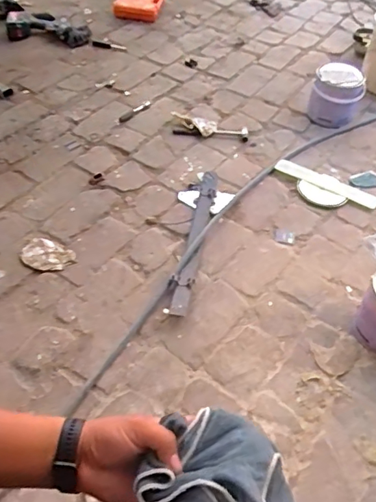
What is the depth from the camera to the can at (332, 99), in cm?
168.9
